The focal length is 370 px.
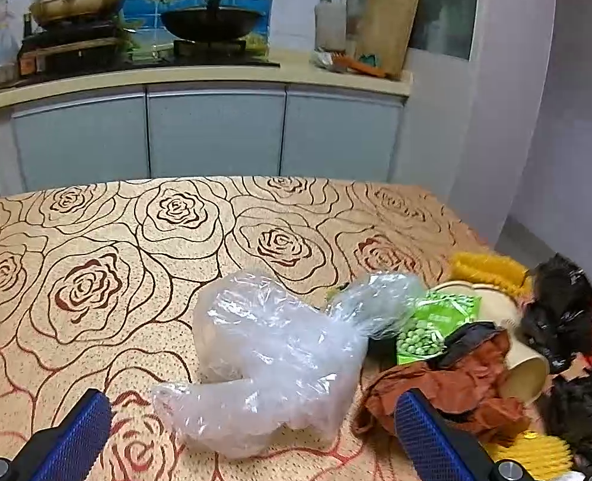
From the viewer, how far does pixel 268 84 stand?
90.1 cm

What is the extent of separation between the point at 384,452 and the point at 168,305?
0.561 ft

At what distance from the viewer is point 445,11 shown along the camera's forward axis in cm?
82.4

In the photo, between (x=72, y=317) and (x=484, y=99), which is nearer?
(x=72, y=317)

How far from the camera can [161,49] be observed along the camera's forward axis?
1.154 meters

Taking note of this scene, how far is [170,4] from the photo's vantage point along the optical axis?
1124 millimetres

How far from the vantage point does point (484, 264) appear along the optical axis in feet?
0.812

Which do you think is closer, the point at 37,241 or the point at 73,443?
the point at 73,443

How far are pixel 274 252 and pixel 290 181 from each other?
0.520 feet

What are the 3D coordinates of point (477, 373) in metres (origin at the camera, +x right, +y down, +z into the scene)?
(0.086, 0.057, 0.146)

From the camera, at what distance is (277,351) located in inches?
5.77

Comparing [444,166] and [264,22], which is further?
[264,22]

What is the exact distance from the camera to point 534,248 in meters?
1.991

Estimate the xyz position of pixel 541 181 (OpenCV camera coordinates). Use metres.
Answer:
(1.558, -0.431, 1.916)

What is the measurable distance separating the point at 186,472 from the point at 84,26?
1072 millimetres

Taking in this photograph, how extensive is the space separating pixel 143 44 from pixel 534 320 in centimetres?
145.2

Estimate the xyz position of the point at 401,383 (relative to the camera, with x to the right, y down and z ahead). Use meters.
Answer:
(0.051, 0.065, 0.157)

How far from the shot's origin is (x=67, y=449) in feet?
0.219

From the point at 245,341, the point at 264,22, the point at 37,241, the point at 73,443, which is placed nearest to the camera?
the point at 73,443

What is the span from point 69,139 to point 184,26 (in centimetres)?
46.8

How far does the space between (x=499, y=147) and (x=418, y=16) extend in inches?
17.83

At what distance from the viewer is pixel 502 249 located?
192.9cm

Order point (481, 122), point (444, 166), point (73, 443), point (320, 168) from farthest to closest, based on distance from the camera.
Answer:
point (320, 168) > point (444, 166) > point (481, 122) > point (73, 443)
